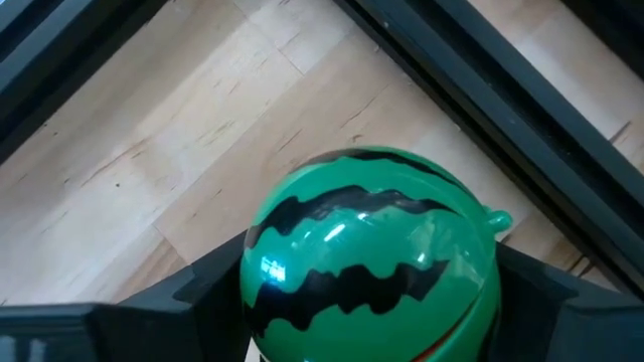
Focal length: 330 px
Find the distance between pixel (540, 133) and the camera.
0.094m
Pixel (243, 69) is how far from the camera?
0.116m
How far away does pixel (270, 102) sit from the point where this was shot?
0.115m
